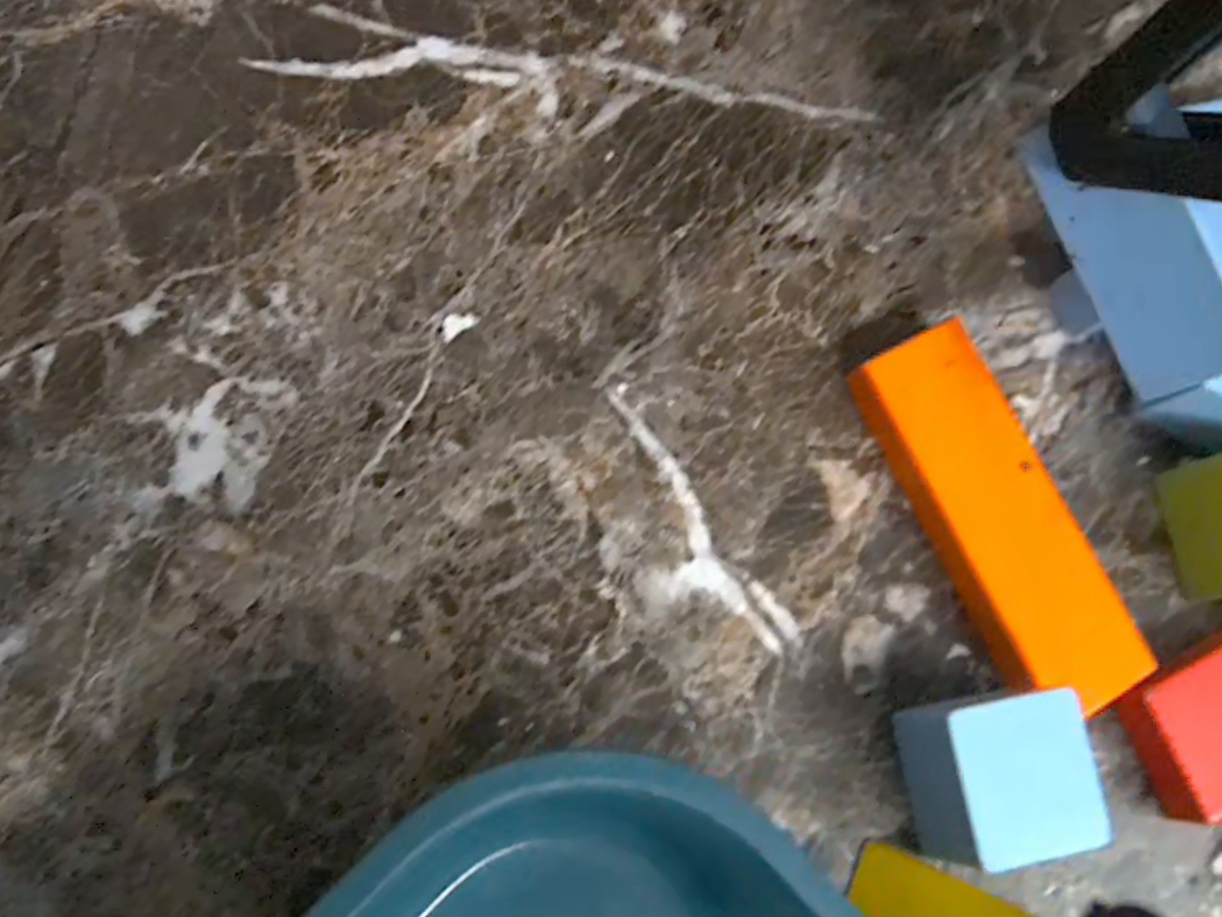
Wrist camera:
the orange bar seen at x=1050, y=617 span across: 1.3 in
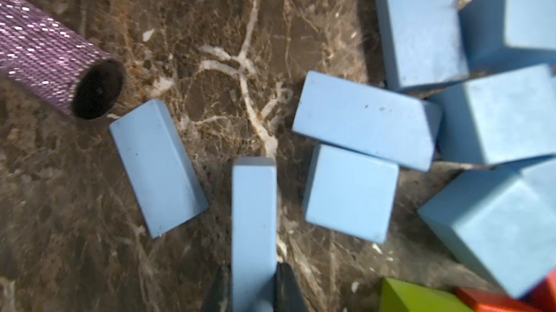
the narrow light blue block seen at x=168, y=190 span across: 1.2 in
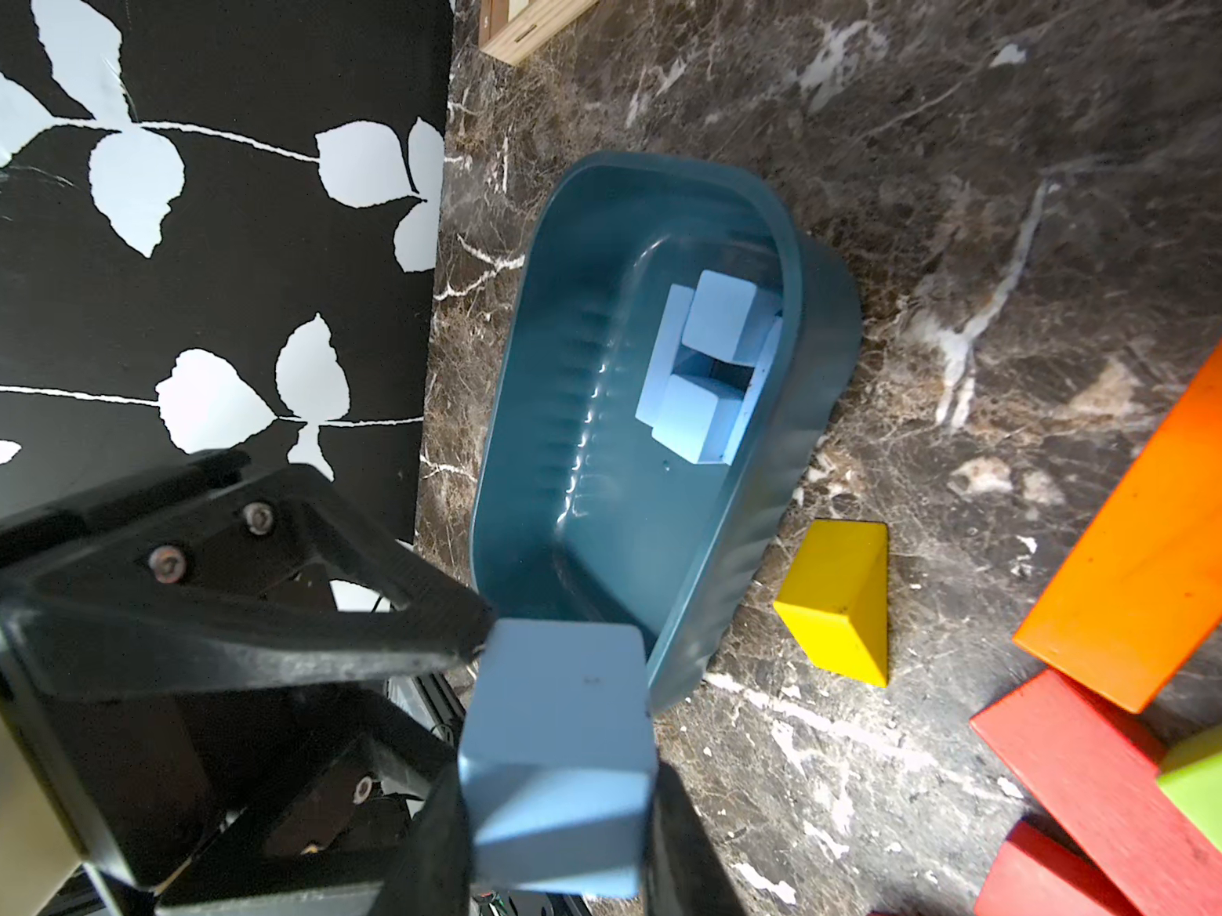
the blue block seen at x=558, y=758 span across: 1.2 in
